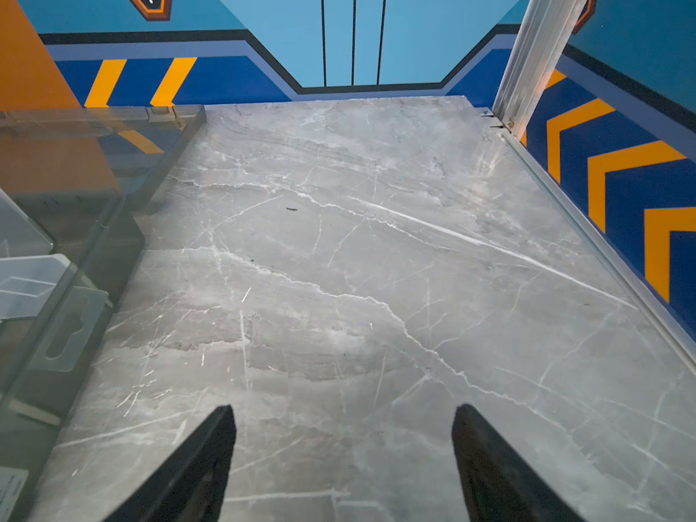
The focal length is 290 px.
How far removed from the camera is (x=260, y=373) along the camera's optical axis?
17.8 centimetres

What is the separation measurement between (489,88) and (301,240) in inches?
14.66

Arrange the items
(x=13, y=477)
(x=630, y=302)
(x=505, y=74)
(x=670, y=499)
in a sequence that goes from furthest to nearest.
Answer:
(x=505, y=74), (x=630, y=302), (x=670, y=499), (x=13, y=477)

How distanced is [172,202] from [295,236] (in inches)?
4.89

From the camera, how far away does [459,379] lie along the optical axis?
179 mm

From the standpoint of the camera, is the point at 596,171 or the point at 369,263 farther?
the point at 596,171

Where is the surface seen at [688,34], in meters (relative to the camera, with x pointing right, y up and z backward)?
(0.277, 0.173, -0.238)

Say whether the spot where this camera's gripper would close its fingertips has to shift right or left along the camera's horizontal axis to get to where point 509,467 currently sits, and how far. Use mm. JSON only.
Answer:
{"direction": "right", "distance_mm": 39}

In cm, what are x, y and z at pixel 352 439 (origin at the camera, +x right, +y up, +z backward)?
(0.2, -8.9, -15.9)

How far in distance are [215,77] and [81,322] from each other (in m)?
0.338

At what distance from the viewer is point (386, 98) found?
408 mm

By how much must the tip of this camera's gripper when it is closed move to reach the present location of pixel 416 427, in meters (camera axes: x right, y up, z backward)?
(0.040, -0.037, -0.067)

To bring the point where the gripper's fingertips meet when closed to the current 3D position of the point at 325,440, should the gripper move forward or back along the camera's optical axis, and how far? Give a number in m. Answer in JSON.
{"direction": "forward", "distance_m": 0.062}

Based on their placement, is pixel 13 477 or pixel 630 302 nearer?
pixel 13 477

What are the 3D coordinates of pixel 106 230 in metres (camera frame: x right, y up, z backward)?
(-0.154, 0.018, -0.184)

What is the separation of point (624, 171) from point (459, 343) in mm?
264

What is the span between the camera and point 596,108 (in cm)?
31.7

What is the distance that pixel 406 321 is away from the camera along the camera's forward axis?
0.201m

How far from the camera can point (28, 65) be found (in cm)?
33.5

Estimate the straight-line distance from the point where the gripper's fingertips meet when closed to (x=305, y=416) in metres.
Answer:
0.080

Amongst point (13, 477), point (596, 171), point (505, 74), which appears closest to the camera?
point (13, 477)

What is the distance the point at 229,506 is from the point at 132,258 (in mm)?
171

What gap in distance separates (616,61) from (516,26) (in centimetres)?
13.2

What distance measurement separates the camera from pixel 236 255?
231 mm

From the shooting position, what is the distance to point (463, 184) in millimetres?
293

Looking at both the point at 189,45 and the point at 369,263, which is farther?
the point at 189,45

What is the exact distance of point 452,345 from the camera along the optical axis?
0.192 m
